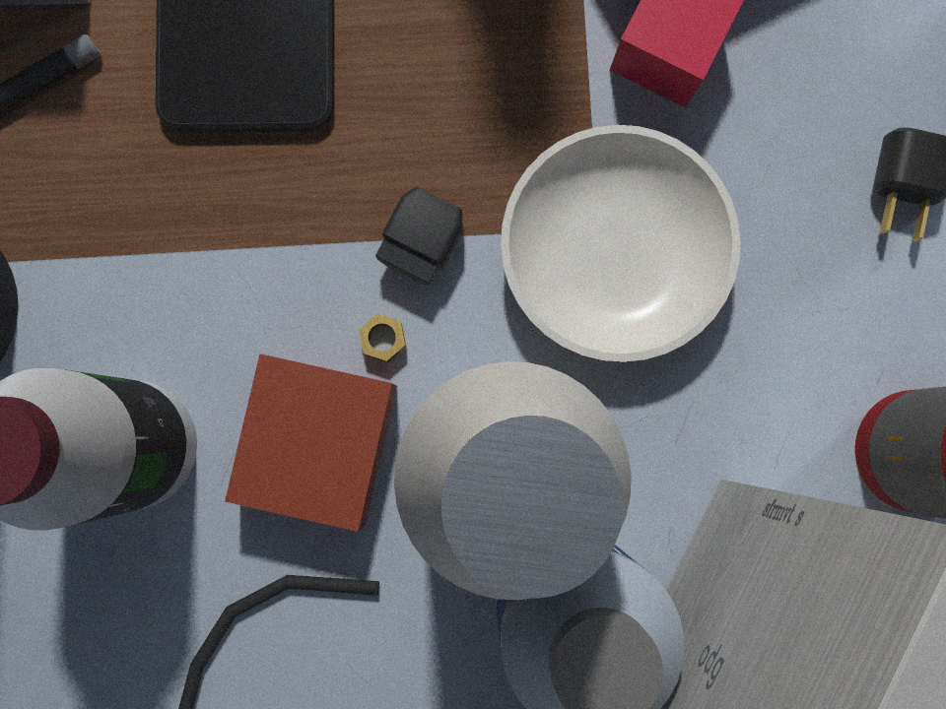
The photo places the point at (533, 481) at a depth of 0.17 m.
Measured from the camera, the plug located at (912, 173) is 0.39 m away.
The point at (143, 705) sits 0.40 m from the camera.
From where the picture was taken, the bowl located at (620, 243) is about 0.41 m away.
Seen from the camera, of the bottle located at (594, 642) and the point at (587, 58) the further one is the point at (587, 58).
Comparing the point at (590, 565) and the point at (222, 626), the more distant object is the point at (222, 626).
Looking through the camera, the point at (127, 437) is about 0.33 m away.
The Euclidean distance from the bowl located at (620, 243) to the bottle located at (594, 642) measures 0.17 m.
